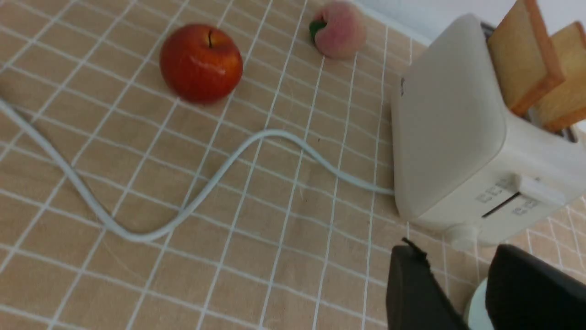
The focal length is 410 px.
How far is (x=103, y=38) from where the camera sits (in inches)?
16.25

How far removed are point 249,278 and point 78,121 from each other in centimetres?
19.8

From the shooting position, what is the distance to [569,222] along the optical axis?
65.8cm

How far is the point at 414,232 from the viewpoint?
46.1 cm

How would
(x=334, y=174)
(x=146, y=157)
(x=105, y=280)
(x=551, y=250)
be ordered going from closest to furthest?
1. (x=105, y=280)
2. (x=146, y=157)
3. (x=334, y=174)
4. (x=551, y=250)

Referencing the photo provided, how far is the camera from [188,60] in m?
0.373

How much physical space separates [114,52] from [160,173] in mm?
141

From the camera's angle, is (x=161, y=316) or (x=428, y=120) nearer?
(x=161, y=316)

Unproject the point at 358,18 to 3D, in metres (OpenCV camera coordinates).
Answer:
(0.080, -0.196, 0.534)

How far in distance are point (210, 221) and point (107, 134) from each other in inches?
4.57

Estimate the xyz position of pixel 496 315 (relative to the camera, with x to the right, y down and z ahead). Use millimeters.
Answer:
(55, 40, 113)

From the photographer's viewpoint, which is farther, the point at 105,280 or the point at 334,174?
the point at 334,174

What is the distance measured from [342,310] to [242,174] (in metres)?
0.162

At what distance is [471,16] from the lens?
1.502 ft

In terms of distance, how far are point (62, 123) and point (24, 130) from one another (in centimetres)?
2.9

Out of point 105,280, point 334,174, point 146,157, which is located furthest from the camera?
point 334,174

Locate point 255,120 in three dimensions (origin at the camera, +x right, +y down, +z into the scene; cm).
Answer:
(-4.5, -5.5, 45.9)

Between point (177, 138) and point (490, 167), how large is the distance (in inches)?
11.10

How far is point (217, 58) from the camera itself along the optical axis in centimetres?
38.1

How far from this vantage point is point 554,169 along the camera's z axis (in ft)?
1.215

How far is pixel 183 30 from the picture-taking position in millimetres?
383

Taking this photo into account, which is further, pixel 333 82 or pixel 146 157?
pixel 333 82

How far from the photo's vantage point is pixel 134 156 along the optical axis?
362 millimetres
